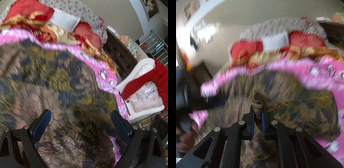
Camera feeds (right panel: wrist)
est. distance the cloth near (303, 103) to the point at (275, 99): 0.085 m.
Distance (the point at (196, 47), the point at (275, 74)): 2.046 m.
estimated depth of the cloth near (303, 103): 0.185 m.
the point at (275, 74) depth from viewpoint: 0.278 m.
